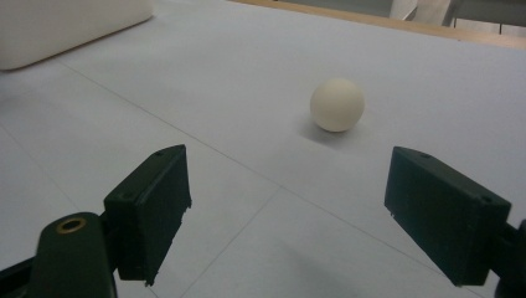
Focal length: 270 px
Let me know whether the cream-white ball exceeds 74 millimetres in width. No
Please report the distance between the lens and the cream-white ball. 187 millimetres
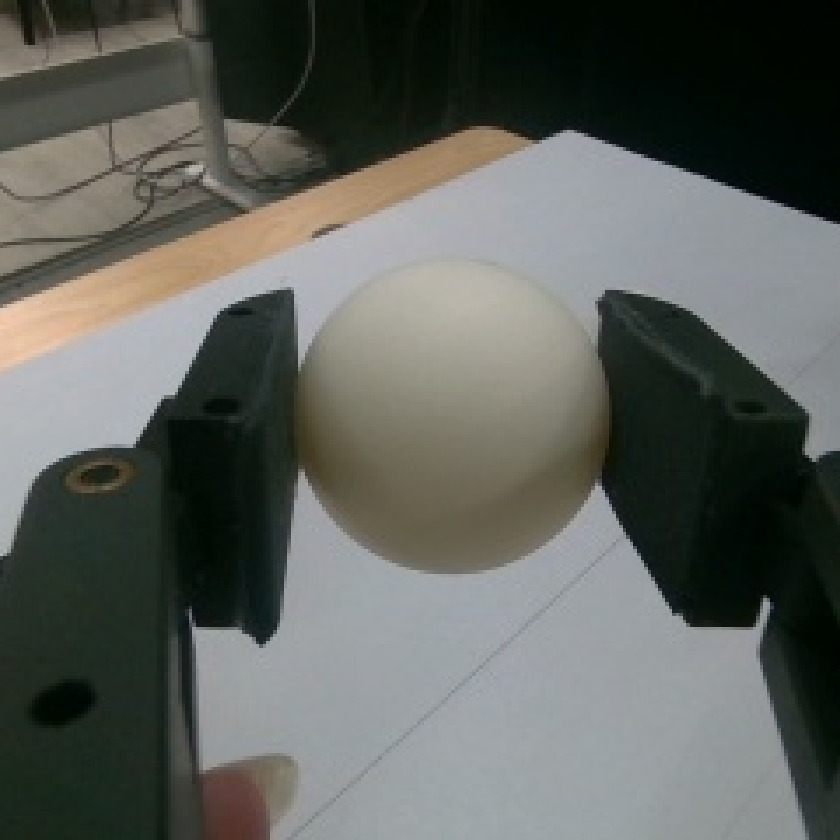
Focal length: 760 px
Let me know whether the ball exceeds 54 millimetres in width. No
Please report the distance between the lens and the ball. 99 millimetres
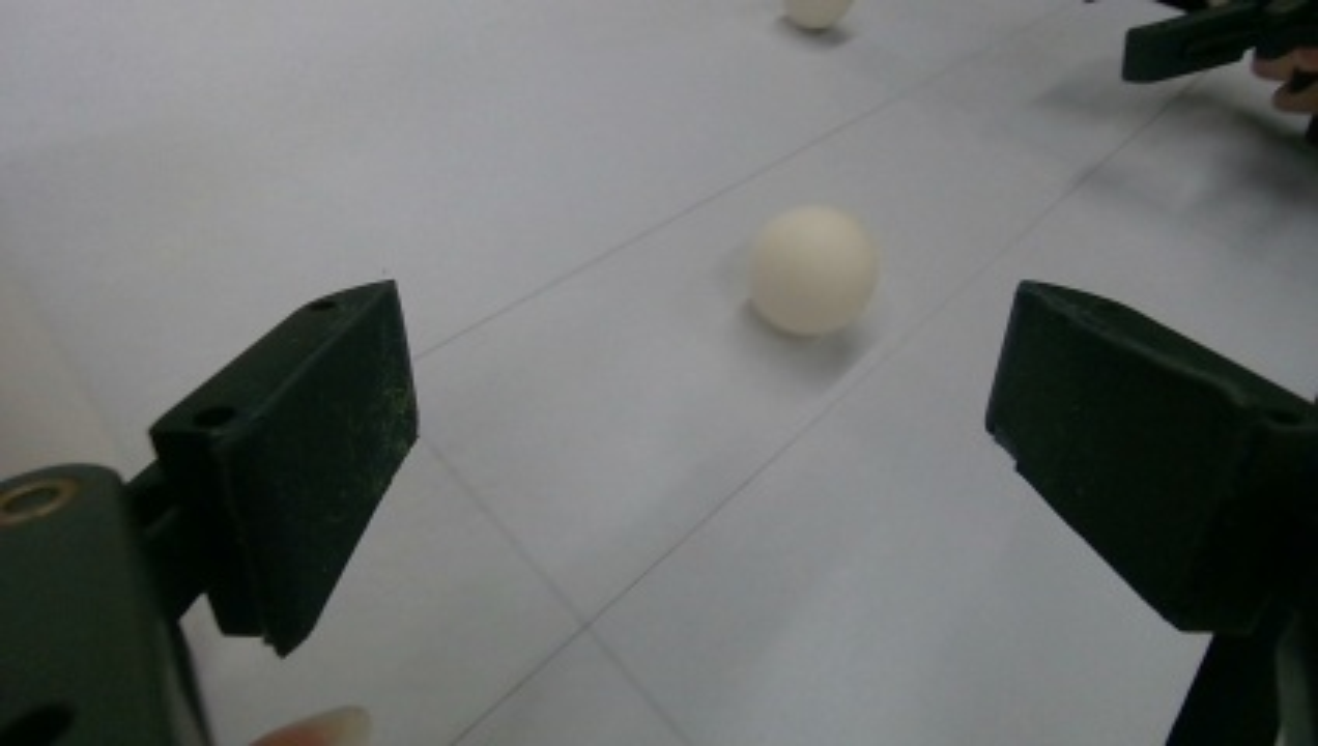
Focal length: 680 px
Please report the distance between the lens and the cream-white ball at (812,250). 198 millimetres
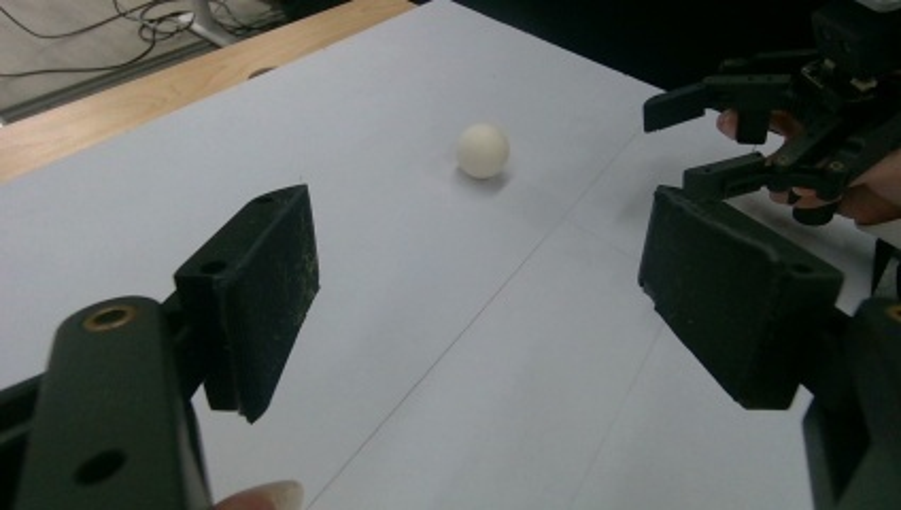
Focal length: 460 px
Please report the distance between the lens and the ball. 327 millimetres
